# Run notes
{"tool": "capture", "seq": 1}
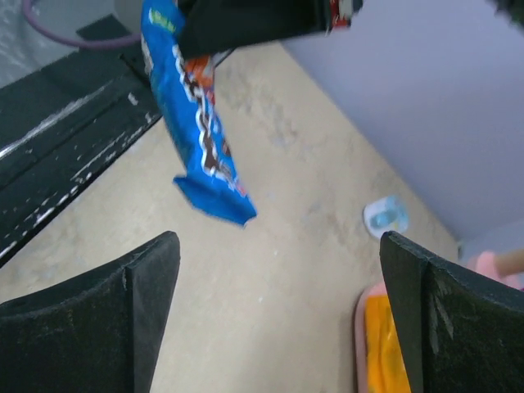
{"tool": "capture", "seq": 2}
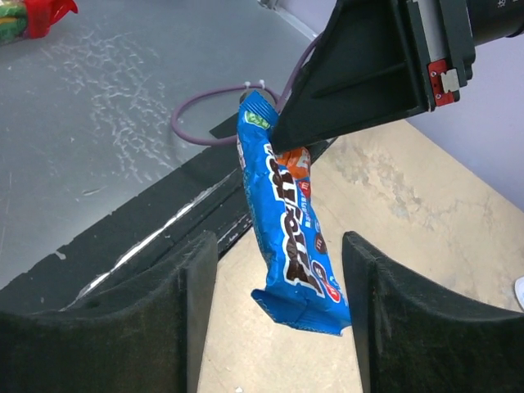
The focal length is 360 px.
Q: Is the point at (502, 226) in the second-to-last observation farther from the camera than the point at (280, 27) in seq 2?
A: Yes
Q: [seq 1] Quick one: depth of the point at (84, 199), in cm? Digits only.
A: 35.6
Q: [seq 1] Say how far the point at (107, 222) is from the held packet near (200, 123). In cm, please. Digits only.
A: 23.5
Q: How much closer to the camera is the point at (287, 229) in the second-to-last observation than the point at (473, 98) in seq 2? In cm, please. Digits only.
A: 10.2
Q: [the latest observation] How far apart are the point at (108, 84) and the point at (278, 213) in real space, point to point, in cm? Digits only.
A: 41.2
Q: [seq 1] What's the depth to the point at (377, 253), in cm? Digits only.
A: 63.8
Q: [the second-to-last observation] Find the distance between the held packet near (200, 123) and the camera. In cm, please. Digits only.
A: 17.1
